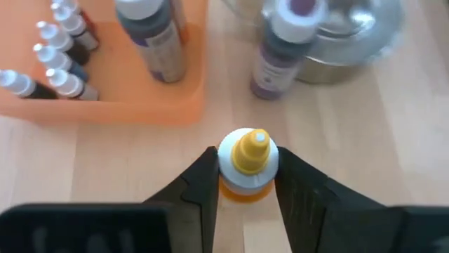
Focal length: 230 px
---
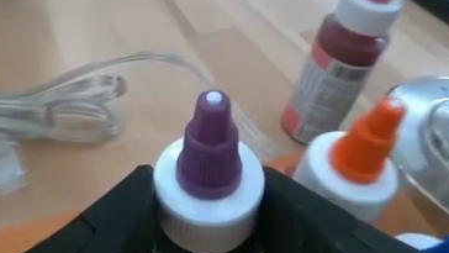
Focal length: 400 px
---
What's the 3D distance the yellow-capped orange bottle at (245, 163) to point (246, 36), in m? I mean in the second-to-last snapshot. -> 0.179
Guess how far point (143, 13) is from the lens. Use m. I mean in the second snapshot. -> 0.329
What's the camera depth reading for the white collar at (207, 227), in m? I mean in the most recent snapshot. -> 0.089
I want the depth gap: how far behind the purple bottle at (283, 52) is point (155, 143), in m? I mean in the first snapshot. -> 0.057
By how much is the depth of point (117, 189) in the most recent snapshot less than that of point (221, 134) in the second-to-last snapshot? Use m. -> 0.113
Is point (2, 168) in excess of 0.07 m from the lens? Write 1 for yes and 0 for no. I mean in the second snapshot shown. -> 1
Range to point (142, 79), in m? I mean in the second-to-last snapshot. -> 0.214
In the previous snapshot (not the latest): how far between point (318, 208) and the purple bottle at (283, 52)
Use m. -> 0.104
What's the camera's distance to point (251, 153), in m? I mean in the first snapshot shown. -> 0.081
